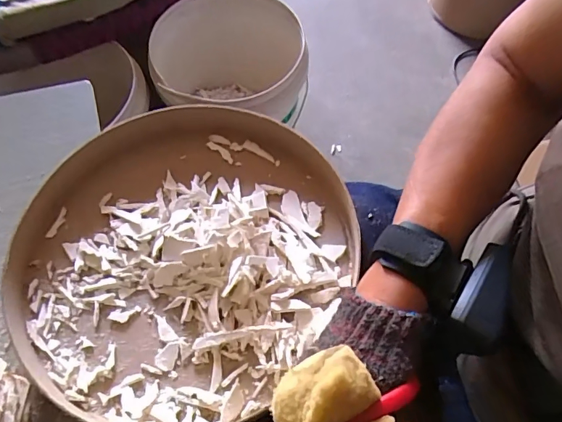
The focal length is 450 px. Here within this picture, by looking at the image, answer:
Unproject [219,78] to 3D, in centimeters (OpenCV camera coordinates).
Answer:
(-14.0, -30.1, 101.2)

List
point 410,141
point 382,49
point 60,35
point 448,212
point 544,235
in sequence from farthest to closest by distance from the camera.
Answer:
point 382,49
point 410,141
point 60,35
point 448,212
point 544,235

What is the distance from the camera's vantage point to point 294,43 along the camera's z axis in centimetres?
96.4

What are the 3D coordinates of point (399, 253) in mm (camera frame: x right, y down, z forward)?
(73, 26, 276)

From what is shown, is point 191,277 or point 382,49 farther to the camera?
point 382,49

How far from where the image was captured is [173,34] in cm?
86.3

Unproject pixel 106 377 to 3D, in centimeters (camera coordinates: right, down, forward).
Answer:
(-14.5, 13.8, 37.4)

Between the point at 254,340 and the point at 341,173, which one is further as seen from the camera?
the point at 341,173

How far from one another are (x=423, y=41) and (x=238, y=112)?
3.048 feet

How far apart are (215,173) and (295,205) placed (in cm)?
9.2

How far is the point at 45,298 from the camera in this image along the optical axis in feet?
1.333

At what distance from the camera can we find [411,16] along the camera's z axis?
125.7cm

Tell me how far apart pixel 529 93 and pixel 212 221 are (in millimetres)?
276

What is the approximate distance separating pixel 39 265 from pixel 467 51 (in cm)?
111.3

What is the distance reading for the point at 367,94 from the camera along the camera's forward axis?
44.47 inches

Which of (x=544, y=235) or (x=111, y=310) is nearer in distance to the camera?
(x=544, y=235)

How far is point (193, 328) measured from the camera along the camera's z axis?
39.4 centimetres

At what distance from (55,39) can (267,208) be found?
56.8cm

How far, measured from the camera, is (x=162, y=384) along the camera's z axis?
0.370 metres

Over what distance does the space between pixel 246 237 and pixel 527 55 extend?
0.846 ft

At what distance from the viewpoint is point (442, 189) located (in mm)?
293

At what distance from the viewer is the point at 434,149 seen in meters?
0.307

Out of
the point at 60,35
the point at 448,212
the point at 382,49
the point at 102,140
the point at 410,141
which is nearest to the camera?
the point at 448,212
